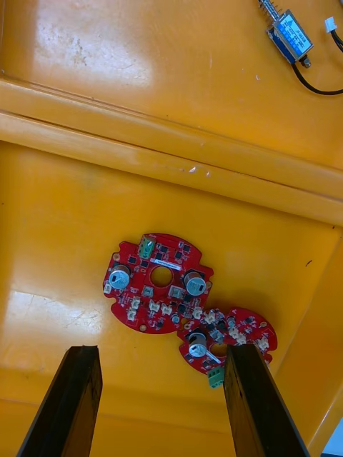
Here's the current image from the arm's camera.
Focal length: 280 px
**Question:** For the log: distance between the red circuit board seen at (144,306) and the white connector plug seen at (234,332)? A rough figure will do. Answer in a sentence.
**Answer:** Measured point to point, the red circuit board seen at (144,306) and the white connector plug seen at (234,332) are 84 mm apart.

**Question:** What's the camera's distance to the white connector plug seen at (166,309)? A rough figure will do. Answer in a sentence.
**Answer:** From where the picture was taken, the white connector plug seen at (166,309) is about 243 mm away.

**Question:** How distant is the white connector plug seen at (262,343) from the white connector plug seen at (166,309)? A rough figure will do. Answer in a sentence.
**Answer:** A string stretched from the white connector plug seen at (166,309) to the white connector plug seen at (262,343) would measure 97 mm.

